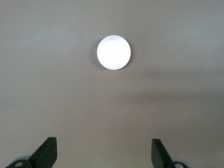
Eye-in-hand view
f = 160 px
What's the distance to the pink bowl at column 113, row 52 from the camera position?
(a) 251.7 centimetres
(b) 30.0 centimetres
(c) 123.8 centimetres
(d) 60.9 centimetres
d
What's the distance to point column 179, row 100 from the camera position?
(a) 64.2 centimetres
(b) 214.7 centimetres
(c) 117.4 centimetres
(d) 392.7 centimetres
a
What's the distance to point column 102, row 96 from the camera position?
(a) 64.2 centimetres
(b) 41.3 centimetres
a
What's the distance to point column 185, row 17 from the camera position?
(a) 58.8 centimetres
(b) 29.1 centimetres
a
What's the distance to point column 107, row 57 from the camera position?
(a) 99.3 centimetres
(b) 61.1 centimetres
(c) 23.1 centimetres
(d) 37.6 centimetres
b
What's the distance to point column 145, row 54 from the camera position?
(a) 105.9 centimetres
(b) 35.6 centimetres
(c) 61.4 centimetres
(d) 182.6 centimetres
c
